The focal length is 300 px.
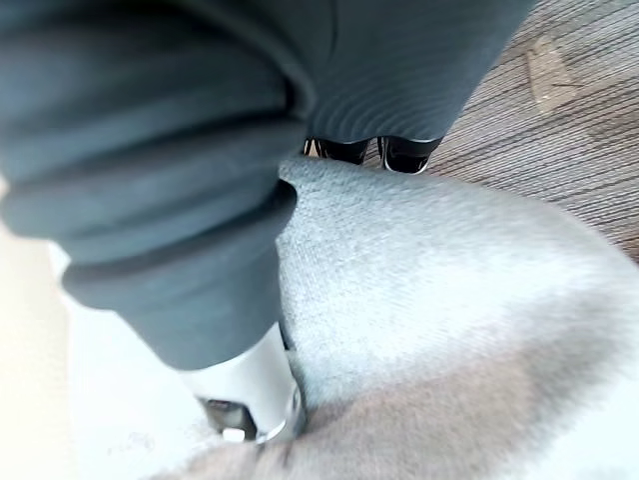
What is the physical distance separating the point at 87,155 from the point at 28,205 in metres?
0.011

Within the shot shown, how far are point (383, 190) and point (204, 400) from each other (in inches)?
2.63

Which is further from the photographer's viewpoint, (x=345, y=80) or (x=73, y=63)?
(x=345, y=80)

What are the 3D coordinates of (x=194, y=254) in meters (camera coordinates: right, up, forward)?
(-0.019, 0.000, 0.048)

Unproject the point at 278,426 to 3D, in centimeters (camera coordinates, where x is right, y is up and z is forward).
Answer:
(-0.8, -4.3, 7.4)

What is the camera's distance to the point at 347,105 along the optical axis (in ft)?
0.218

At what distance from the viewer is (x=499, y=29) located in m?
0.068

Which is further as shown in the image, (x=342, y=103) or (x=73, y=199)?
(x=342, y=103)

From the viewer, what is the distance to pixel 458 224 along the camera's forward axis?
0.075m

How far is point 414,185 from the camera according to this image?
0.270 ft

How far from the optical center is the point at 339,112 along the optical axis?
6.8cm

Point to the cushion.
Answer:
[429, 260]

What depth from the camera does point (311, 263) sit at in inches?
3.20

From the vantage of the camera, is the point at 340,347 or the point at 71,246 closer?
the point at 71,246

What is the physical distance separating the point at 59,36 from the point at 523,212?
0.091m

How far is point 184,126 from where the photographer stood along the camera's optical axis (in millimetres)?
39

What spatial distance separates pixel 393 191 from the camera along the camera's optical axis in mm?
81
